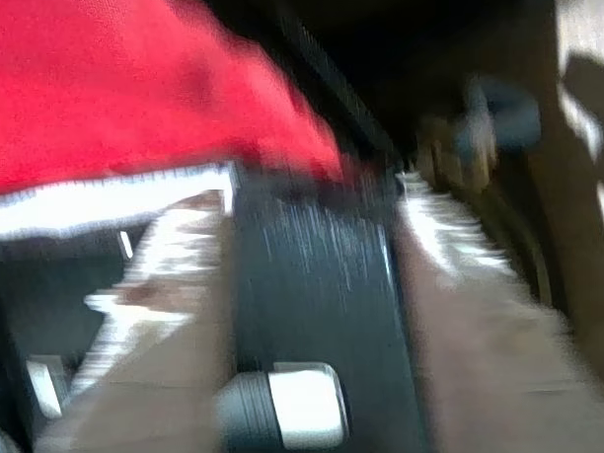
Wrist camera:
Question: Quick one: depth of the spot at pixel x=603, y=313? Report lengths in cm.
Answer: 35.6

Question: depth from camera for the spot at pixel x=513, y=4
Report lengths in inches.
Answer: 12.9

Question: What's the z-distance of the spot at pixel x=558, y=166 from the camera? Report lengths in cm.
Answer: 34.2

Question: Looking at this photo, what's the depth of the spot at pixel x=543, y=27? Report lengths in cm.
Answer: 32.7

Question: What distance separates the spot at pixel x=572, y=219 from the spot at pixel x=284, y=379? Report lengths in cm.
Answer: 18.4

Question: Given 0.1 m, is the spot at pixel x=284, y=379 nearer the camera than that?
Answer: nope

